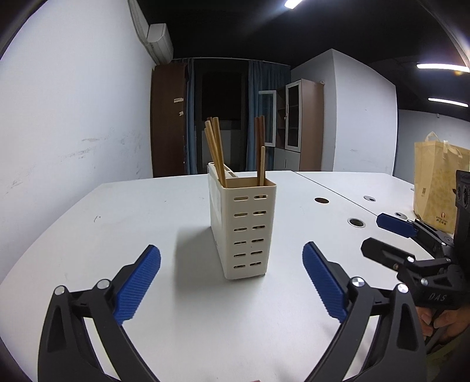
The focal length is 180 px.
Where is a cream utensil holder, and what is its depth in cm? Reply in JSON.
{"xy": [242, 208], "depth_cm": 23.4}
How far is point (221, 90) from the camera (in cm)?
289.3
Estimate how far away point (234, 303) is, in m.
0.238
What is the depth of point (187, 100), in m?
2.690
